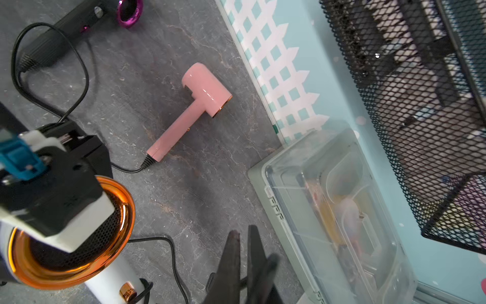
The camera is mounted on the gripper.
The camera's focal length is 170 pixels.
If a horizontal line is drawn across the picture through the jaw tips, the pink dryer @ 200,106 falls above it.
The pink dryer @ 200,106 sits 14.1 inches from the gripper's fingertips.
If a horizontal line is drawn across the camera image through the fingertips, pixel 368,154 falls above it.
